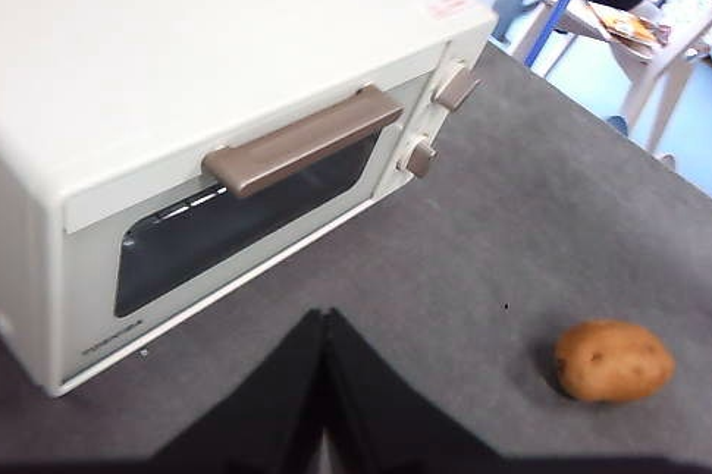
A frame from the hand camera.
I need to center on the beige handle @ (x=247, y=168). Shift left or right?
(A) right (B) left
(B)
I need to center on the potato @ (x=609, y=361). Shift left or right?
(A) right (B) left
(A)
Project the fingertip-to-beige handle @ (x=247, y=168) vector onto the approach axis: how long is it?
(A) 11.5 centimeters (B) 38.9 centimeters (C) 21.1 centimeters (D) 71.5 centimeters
(C)
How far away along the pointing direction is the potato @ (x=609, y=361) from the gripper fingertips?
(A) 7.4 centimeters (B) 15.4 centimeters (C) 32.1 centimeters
(C)
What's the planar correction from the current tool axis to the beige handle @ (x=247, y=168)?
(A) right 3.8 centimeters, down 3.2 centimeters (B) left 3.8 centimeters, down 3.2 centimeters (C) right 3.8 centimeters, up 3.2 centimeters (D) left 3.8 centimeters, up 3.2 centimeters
(B)
